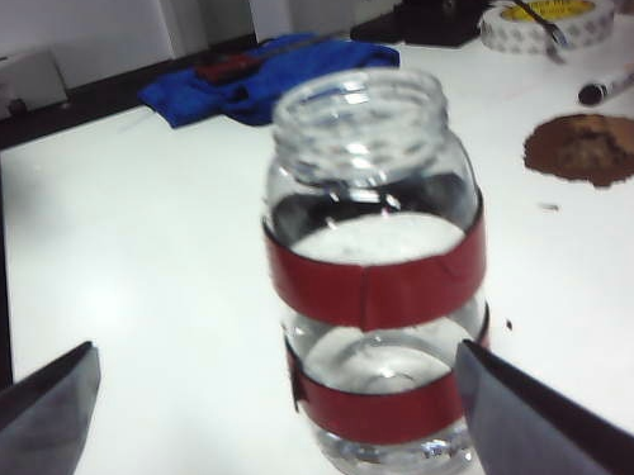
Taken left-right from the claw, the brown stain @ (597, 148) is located 21 cm to the right.
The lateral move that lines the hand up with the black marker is 24 cm to the right.
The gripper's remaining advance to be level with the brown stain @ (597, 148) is 27 cm.
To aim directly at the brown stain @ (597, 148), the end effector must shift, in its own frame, down.
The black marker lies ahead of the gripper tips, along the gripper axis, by 34 cm.
